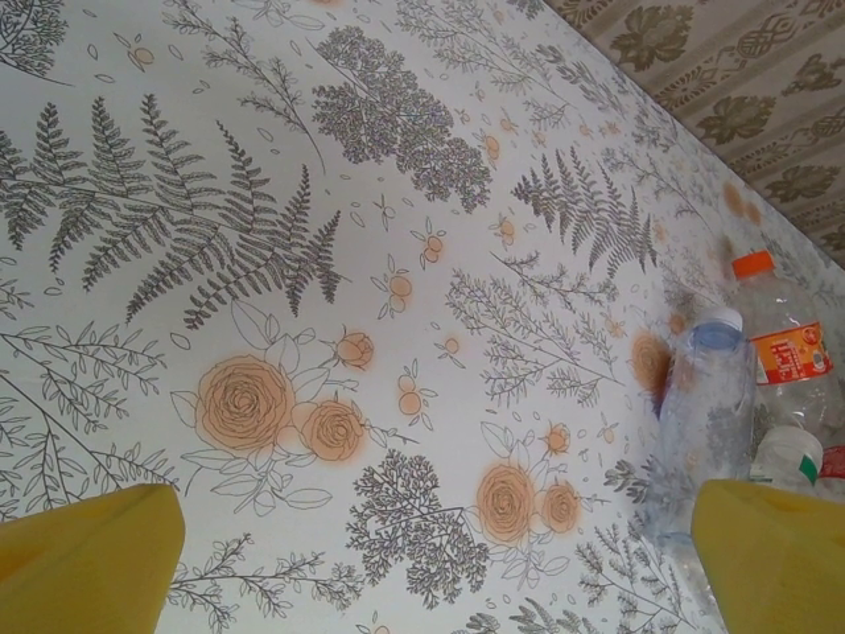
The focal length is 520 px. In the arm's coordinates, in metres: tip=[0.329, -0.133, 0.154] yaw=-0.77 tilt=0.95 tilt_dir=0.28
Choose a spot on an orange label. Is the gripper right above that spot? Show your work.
Orange label: at (790, 355)
Where the gripper would land: (234, 501)
Error right in the image ≈ 0.420 m
Error up in the image ≈ 0.105 m
Image right, in the arm's axes = (cos(yaw), sin(yaw)) = (cos(-0.77), sin(-0.77)) = (0.718, -0.696)
Image up, in the arm's axes = (-sin(yaw), cos(yaw)) = (0.696, 0.718)
Move = error right · image right + error up · image up = 0.420 · (0.718, -0.696) + 0.105 · (0.696, 0.718) = (0.375, -0.217) m
Goal = tip + move = (0.329, -0.133) + (0.375, -0.217) = (0.704, -0.350) m
Length of the move = √(0.375² + (-0.217)²) = 0.433 m
Lined up (within 0.02 m)? 0.433 ≥ 0.02, so no
